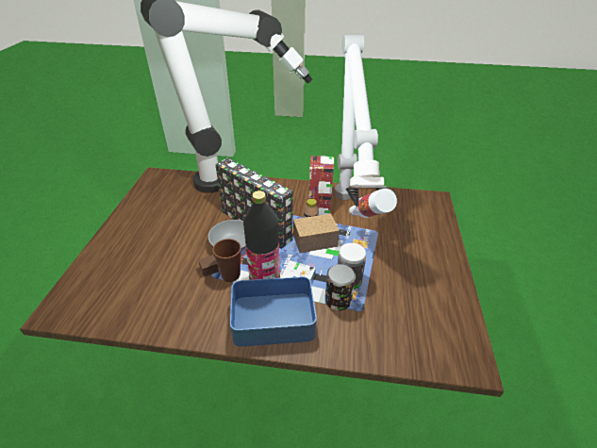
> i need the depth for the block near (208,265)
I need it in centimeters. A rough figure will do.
Approximately 113 centimetres.
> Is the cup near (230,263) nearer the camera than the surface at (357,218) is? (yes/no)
Yes.
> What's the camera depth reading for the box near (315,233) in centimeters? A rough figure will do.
Approximately 119 centimetres.
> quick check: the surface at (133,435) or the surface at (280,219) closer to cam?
The surface at (280,219).
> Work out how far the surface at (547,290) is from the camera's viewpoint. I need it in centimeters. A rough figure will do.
Approximately 215 centimetres.
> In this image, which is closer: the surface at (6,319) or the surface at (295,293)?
The surface at (295,293).
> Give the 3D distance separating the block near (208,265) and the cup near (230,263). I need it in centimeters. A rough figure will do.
Approximately 10 centimetres.
